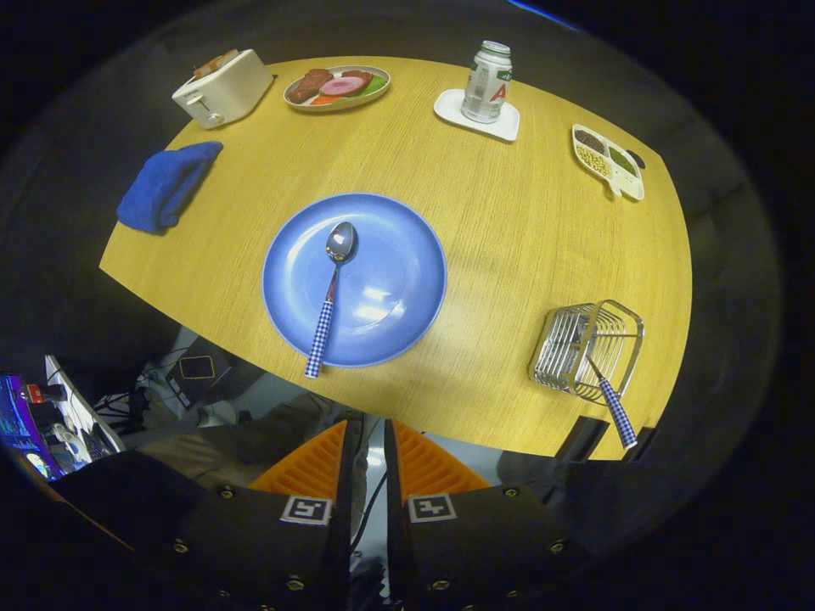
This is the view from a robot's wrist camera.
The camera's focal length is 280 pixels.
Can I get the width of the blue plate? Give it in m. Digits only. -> 0.20
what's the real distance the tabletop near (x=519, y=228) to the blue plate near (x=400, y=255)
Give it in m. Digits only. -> 0.16
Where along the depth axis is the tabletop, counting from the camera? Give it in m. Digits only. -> 0.30
